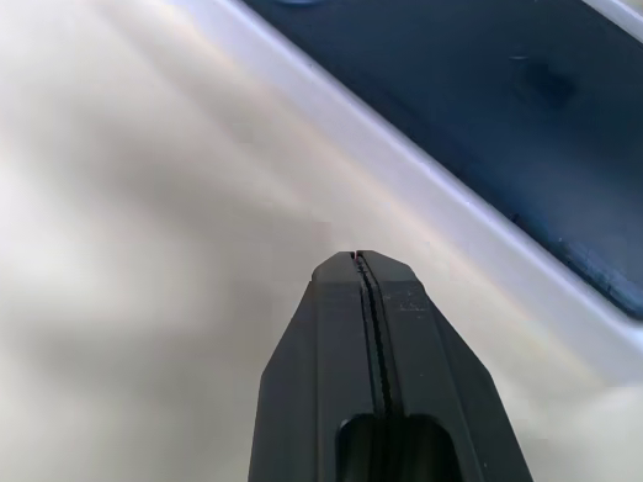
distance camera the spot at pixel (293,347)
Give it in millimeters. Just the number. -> 68
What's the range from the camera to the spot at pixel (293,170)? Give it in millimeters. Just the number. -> 120
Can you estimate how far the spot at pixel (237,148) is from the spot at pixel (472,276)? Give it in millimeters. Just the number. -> 64
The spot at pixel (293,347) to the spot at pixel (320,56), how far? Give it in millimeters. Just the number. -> 73
